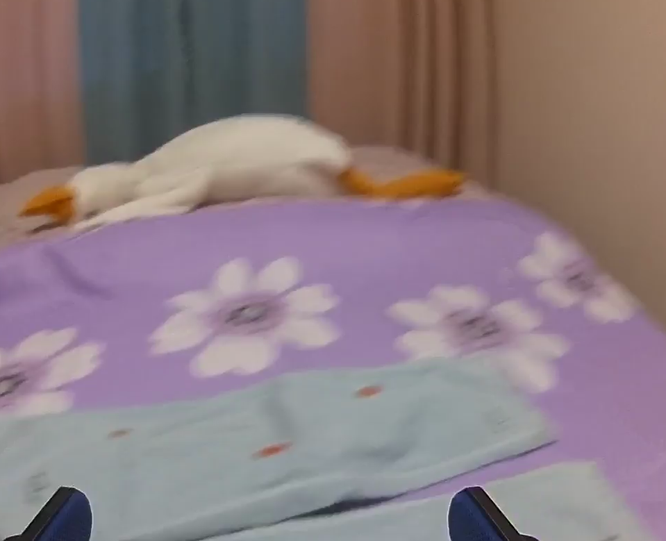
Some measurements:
Question: Is the gap between the camera and the surface at (39, 130) smaller than 50 cm?
Answer: nope

Question: Is the surface at (541, 114) more than 180 cm from where the picture was taken?
Answer: nope

Question: Taking depth into account, what's the distance between the surface at (56, 329) and the surface at (541, 114)?
Answer: roughly 137.1 cm

Question: how much behind the surface at (129, 285) is the surface at (498, 188)
Answer: roughly 82.6 cm

